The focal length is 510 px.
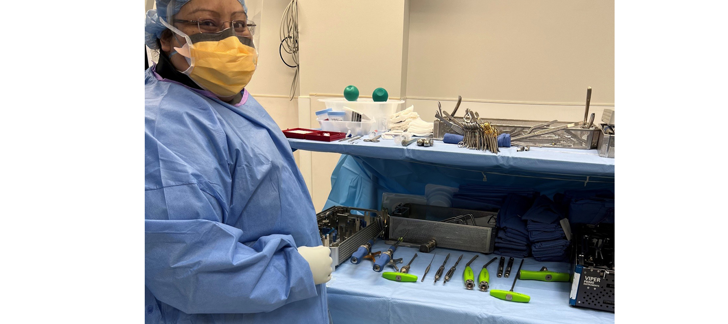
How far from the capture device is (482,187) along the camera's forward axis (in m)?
2.26

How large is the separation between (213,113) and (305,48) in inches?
135

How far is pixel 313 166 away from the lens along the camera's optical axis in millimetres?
4573

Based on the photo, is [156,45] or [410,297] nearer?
[156,45]

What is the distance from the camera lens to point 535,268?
6.35 feet

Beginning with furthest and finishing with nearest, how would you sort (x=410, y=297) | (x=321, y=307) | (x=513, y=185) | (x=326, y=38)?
(x=326, y=38)
(x=513, y=185)
(x=410, y=297)
(x=321, y=307)

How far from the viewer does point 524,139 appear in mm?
1934

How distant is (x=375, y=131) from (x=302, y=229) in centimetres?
99

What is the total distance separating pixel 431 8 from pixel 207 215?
3927 millimetres

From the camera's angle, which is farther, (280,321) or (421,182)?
(421,182)

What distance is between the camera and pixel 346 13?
4.31 meters

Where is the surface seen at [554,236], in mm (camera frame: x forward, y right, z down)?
(1971, 741, 288)

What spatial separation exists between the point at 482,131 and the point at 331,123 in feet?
2.32

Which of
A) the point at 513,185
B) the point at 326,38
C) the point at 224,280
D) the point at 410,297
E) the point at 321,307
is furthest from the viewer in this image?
the point at 326,38

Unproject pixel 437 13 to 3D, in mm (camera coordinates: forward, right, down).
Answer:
(4558, 662, -1339)

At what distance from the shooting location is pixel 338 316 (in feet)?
5.68

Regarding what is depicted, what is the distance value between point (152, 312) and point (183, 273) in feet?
0.61

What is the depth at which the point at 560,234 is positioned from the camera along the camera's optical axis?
6.47ft

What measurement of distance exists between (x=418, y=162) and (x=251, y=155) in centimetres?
129

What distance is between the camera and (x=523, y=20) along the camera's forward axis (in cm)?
434

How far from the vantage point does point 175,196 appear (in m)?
1.03

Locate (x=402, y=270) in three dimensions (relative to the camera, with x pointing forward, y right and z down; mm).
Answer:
(1860, 141, 400)

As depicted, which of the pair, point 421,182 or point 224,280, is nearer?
point 224,280
